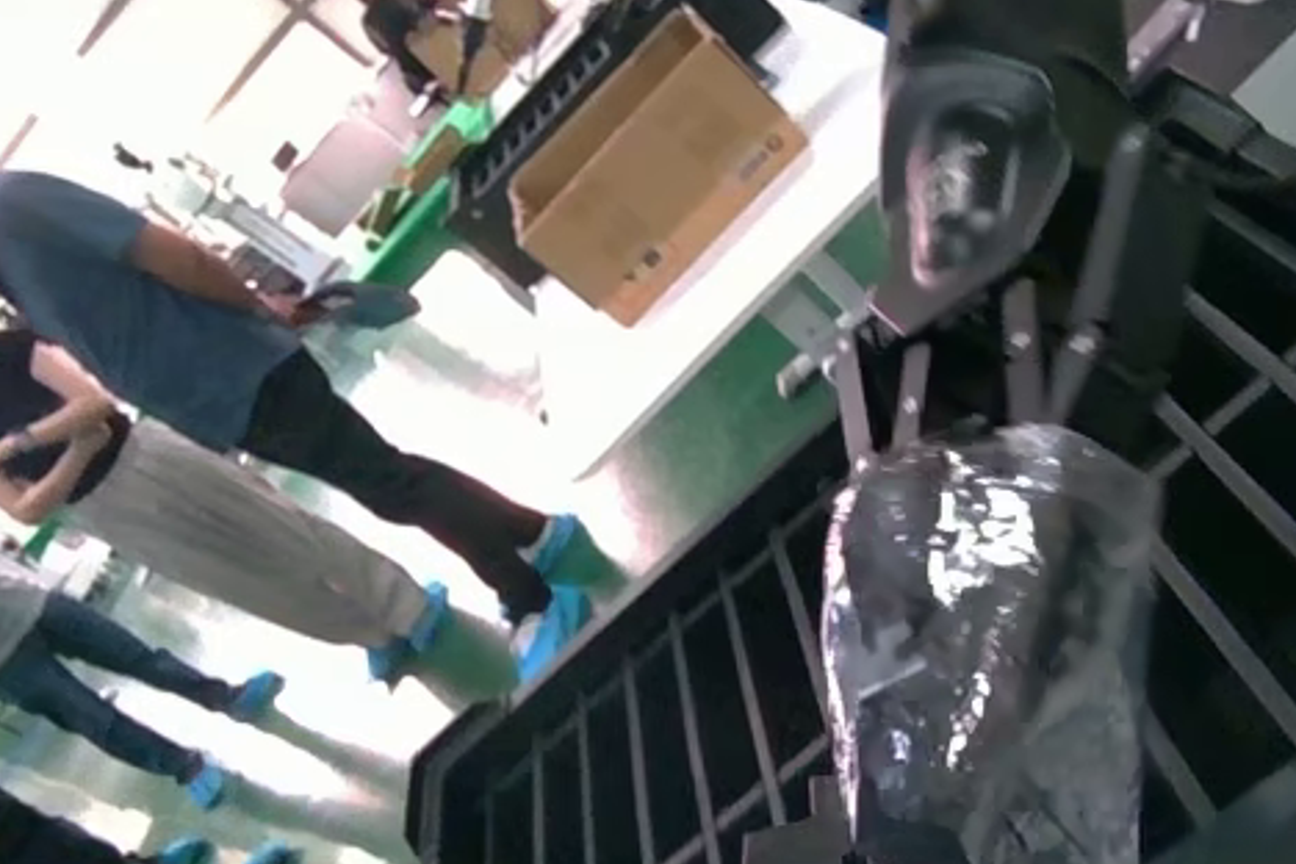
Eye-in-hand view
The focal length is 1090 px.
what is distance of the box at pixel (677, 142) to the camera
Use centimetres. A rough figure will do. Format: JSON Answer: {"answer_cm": 115}
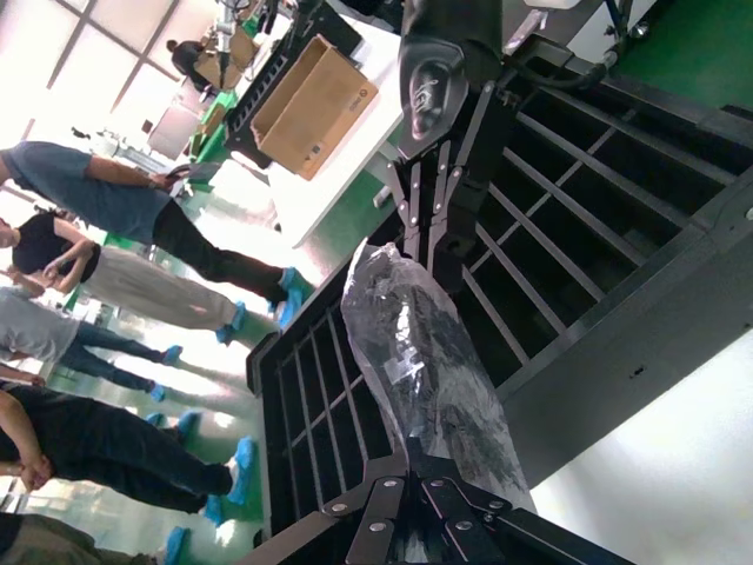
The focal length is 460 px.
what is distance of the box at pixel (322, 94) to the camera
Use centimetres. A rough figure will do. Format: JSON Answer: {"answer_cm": 112}
